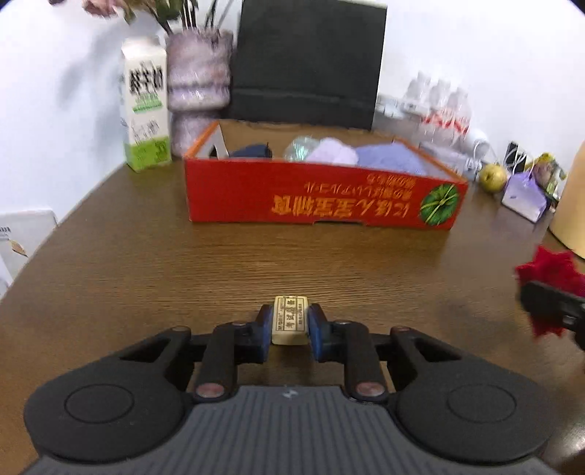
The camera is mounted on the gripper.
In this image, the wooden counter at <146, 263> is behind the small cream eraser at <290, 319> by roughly 6.1 cm.
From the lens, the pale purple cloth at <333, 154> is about 30.1 cm away.
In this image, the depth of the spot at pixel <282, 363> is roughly 15.4 cm.
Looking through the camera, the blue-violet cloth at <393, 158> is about 35.0 cm away.
